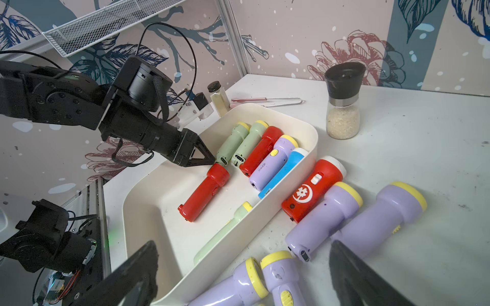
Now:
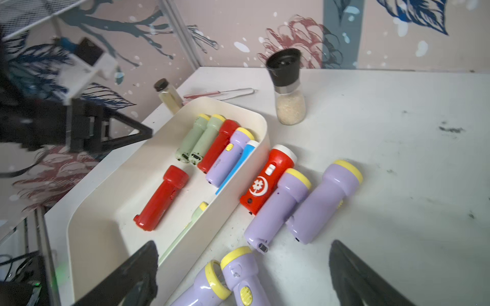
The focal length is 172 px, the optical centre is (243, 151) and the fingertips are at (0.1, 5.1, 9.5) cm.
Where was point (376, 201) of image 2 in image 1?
[442, 235]
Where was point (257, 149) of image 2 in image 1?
[306, 158]
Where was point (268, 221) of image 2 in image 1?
[312, 231]
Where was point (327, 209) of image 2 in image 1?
[381, 232]
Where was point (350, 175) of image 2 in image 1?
[413, 200]
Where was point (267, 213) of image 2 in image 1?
[311, 223]
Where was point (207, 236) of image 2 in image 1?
[248, 235]
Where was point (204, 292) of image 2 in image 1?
[243, 287]
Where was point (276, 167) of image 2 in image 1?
[323, 177]
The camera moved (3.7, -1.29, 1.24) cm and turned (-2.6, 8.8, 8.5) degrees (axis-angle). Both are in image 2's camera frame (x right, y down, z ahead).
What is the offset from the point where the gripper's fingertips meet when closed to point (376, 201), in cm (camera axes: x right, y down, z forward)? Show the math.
Match in image 1: (442, 235)
Lens distortion: small
Corrected for the turn = (442, 235) rotated by (2.6, -8.8, -8.5) degrees = (394, 191)
Parallax in x = 394 - 376 = 18 px
Pixels from centre = 394 - 243 = 151 px
Depth = (focal length * move right - pixels from centre * move ahead) / parallax = (172 * 3.7 - 151 * 1.24) / 18 = (636.4 - 187.24) / 18 = 449.16 / 18 = 25.0 cm
Right of the camera ≈ 19.4 cm
Down from the camera ≈ 6.7 cm
From the fingertips = (right, down, depth) - fingertips = (19.4, 6.7, 25.0) - (0.1, 5.1, 9.5) = (19.3, 1.6, 15.5) cm
Between the fingers? no
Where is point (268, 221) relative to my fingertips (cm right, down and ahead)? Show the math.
Match in image 1: (312, 231)
Lens distortion: small
Corrected for the turn = (312, 231) rotated by (2.6, -8.8, -8.5) degrees = (292, 210)
Parallax in x = 292 - 268 = 24 px
Pixels from centre = 292 - 243 = 49 px
Depth = (focal length * move right - pixels from centre * move ahead) / parallax = (172 * 3.7 - 49 * 1.24) / 24 = (636.4 - 60.76) / 24 = 575.64 / 24 = 24.0 cm
Right of the camera ≈ 3.4 cm
Down from the camera ≈ 9.2 cm
From the fingertips = (right, down, depth) - fingertips = (3.4, 9.2, 24.0) - (0.1, 5.1, 9.5) = (3.3, 4.1, 14.5) cm
Between the fingers? no
